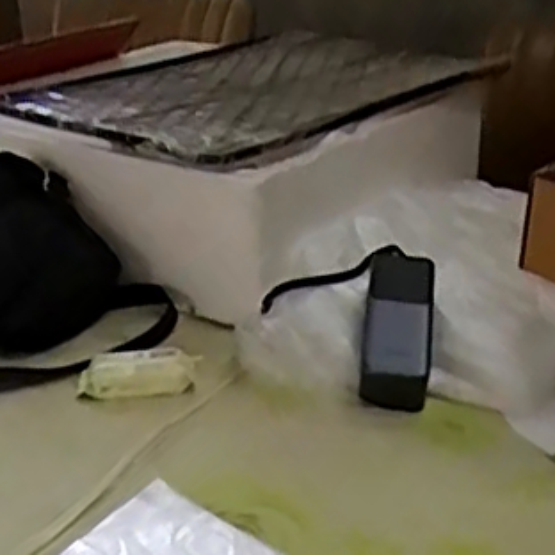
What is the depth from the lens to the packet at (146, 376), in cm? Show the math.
Edge pixels: (79, 377), (194, 369)
Actual size parallel to the image plane ≈ 9.6 cm
Size in pixels = √((194 - 79)² + (377 - 369)²) = 115 px
Focal length ≈ 990 px
Depth = focal length · actual size / size in pixels = 990 · 9.6 / 115 = 82.6 cm
